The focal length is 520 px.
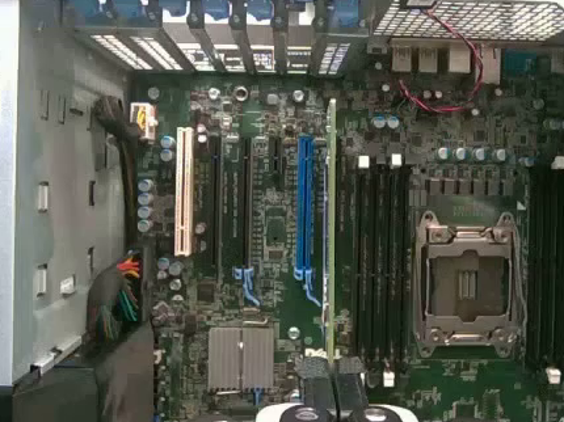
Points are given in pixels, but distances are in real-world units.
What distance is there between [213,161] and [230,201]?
1.20 inches

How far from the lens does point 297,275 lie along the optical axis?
36.6 centimetres

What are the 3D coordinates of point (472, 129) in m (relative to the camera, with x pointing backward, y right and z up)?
(-0.368, 0.139, 0.060)

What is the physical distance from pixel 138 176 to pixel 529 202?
28.0 centimetres

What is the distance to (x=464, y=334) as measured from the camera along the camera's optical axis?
36.7cm

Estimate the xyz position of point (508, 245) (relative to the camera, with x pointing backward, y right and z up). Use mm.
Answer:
(-365, 162, -25)

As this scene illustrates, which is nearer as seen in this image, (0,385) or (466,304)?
(0,385)

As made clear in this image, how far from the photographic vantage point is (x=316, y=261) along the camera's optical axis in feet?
1.20

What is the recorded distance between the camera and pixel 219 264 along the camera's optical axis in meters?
0.37

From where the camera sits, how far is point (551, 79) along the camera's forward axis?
1.192ft

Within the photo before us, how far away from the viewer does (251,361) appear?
0.37 metres

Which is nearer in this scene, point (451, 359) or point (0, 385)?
point (0, 385)

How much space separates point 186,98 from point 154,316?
0.508 ft

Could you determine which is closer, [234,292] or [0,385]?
[0,385]

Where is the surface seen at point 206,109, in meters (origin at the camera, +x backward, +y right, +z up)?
(-0.371, -0.054, 0.073)

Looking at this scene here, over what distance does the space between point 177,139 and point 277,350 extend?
0.538 ft

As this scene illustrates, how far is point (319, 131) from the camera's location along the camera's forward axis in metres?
0.37

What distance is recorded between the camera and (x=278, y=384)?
36.7cm

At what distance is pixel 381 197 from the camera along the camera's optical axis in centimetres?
36.5

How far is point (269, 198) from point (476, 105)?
0.17 m

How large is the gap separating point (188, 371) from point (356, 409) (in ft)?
0.89
